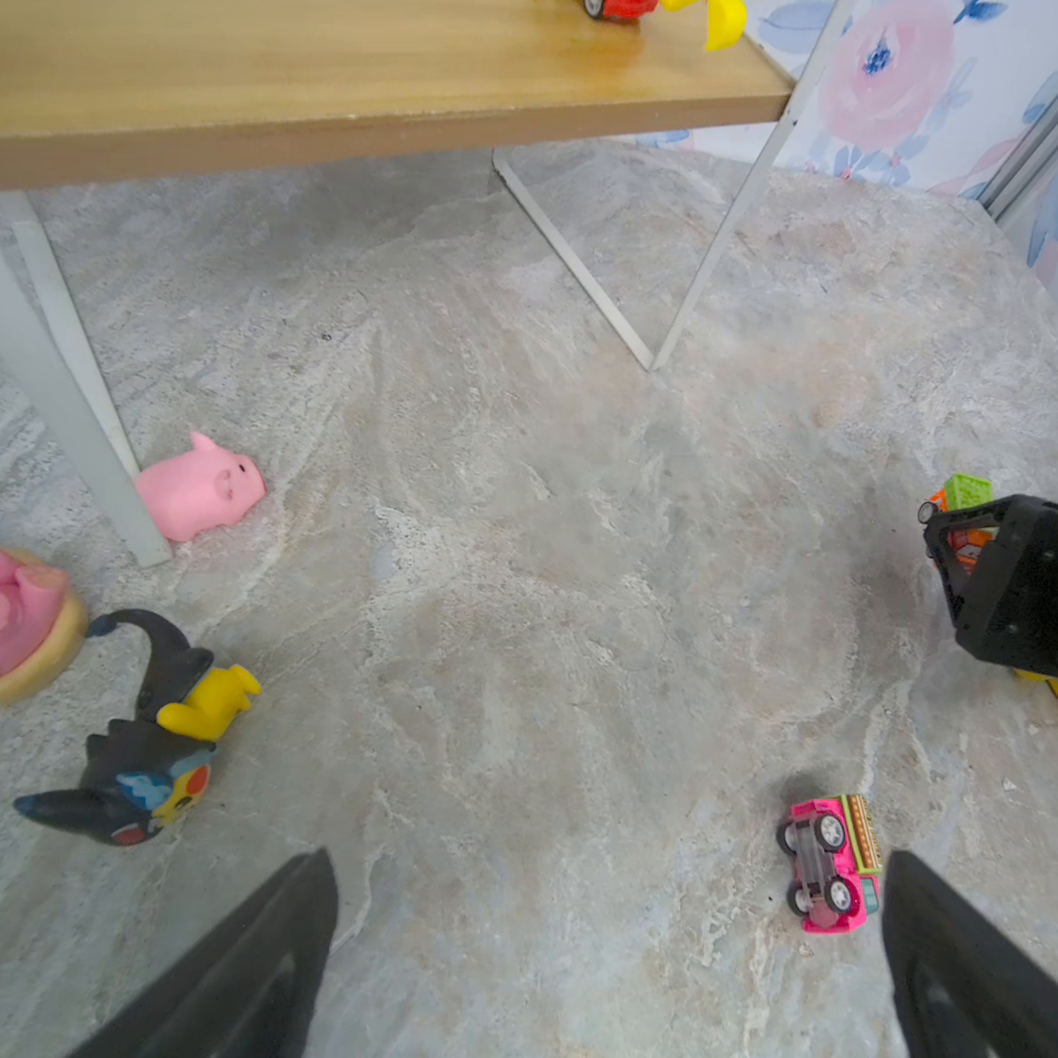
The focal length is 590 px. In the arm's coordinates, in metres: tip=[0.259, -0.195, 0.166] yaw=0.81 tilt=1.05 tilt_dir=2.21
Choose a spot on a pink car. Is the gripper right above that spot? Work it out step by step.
Pink car: pixel (825, 837)
Going straight down, the gripper lands at: (481, 921)
Gap right in the image ≈ 0.135 m
Gap up in the image ≈ 0.026 m
Image right, in the arm's axes = (cos(yaw), sin(yaw)) = (cos(0.81), sin(0.81)) = (0.689, 0.724)
Image up, in the arm's axes = (-sin(yaw), cos(yaw)) = (-0.724, 0.689)
Move = gap right * image right + gap up * image up = 0.135 * (0.689, 0.724) + 0.026 * (-0.724, 0.689) = (0.074, 0.116) m
Goal = tip + move = (0.259, -0.195) + (0.074, 0.116) = (0.333, -0.079) m
Length of the move = sqrt(0.074^2 + 0.116^2) = 0.138 m
Lined up (within 0.02 m)? 0.138 >= 0.02, so no
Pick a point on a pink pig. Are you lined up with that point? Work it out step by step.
Pink pig: pixel (201, 488)
Going straight down, the gripper lands at: (481, 921)
Gap right in the image ≈ -0.129 m
Gap up in the image ≈ 0.142 m
Image right, in the arm's axes = (cos(yaw), sin(yaw)) = (cos(0.81), sin(0.81)) = (0.689, 0.724)
Image up, in the arm's axes = (-sin(yaw), cos(yaw)) = (-0.724, 0.689)
Move = gap right * image right + gap up * image up = -0.129 * (0.689, 0.724) + 0.142 * (-0.724, 0.689) = (-0.192, 0.004) m
Goal = tip + move = (0.259, -0.195) + (-0.192, 0.004) = (0.067, -0.191) m
Length of the move = sqrt((-0.192)^2 + 0.004^2) = 0.192 m
Lined up (within 0.02 m)? 0.192 >= 0.02, so no
